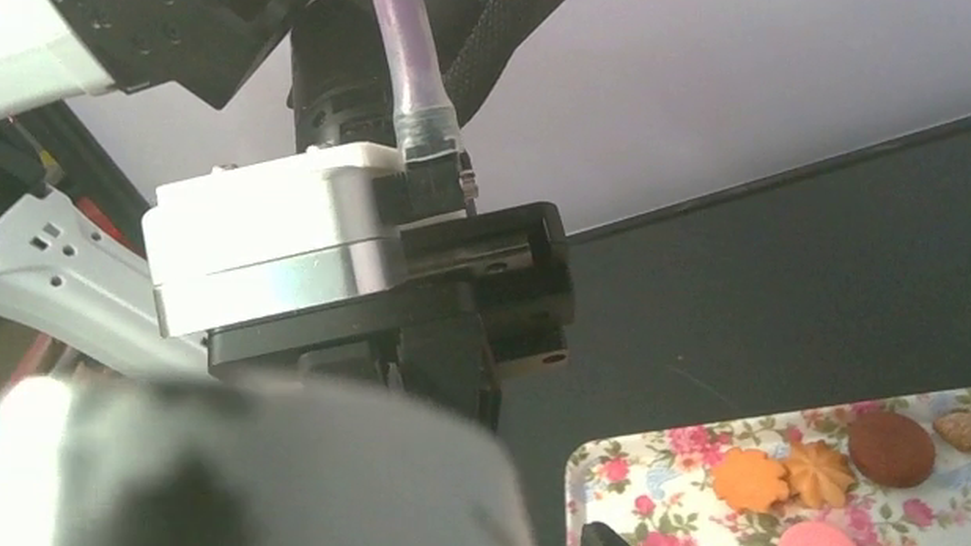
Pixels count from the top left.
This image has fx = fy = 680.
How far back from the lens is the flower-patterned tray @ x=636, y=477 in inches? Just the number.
18
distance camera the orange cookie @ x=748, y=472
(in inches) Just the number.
17
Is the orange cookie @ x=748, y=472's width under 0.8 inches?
No
